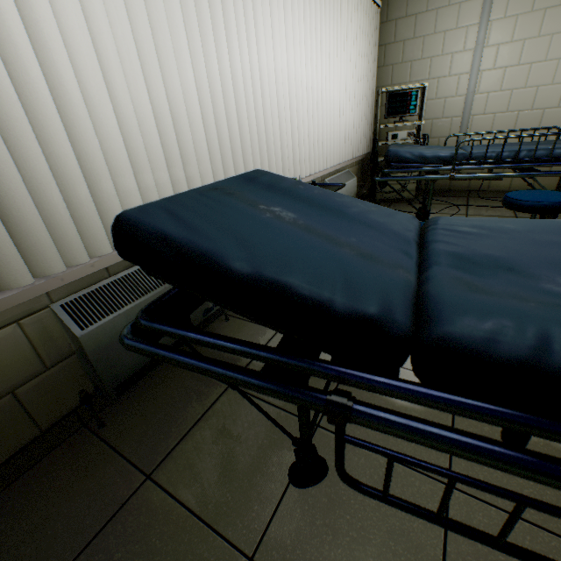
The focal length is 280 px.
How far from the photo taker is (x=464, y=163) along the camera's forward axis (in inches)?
98.9

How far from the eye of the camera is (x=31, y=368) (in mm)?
1134

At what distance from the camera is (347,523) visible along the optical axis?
36.2 inches

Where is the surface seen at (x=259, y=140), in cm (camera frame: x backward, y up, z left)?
(-196, 98, 14)

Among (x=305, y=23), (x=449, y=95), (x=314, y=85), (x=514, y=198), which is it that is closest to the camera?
(x=514, y=198)

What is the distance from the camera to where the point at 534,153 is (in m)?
2.32

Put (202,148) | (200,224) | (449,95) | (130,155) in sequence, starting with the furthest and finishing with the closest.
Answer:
(449,95)
(202,148)
(130,155)
(200,224)

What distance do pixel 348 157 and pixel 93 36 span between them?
297cm

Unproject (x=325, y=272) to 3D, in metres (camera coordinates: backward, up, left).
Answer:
(-0.60, 0.02, -0.10)

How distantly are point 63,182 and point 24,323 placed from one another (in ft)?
1.84

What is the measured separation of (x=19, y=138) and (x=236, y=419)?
133 cm

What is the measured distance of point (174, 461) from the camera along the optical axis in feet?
3.76

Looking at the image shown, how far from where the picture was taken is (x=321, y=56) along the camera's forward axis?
8.17 ft

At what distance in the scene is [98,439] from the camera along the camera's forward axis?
1264mm

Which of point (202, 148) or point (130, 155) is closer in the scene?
point (130, 155)

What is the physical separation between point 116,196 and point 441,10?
4.78 metres

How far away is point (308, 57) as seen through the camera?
90.4 inches

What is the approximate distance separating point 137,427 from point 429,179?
2969mm

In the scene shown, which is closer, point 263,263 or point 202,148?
point 263,263

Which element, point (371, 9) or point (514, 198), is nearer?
point (514, 198)

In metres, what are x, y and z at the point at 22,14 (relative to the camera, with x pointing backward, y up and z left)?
(-0.88, 0.84, 0.81)

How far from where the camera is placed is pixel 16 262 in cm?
95

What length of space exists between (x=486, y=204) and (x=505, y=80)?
1.53 m
